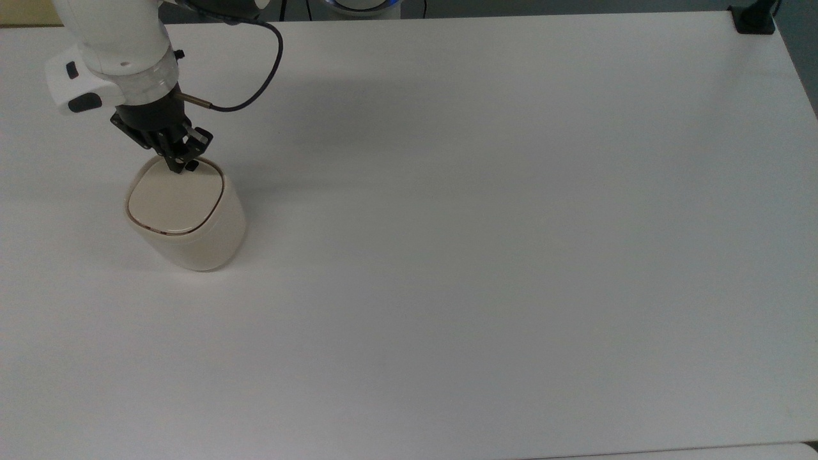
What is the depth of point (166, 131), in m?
0.69
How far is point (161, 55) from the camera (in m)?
0.58
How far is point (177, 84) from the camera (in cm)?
64.9
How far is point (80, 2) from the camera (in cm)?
48.7
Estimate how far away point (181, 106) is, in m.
0.67
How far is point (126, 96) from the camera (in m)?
0.59
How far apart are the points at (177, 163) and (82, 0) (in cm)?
30.4
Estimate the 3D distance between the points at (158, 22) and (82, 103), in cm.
11.7
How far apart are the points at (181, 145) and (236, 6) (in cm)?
24.8
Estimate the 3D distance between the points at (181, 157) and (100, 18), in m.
0.25
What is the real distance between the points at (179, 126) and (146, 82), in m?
0.10
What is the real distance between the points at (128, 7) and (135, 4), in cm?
0.8
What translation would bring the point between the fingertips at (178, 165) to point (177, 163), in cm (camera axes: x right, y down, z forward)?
0.7, -0.1, -2.1
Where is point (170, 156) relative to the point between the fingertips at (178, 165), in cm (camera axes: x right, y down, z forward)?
0.8, -0.7, -4.6
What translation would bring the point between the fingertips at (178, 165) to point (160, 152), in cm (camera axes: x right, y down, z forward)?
-0.6, -1.2, -4.5
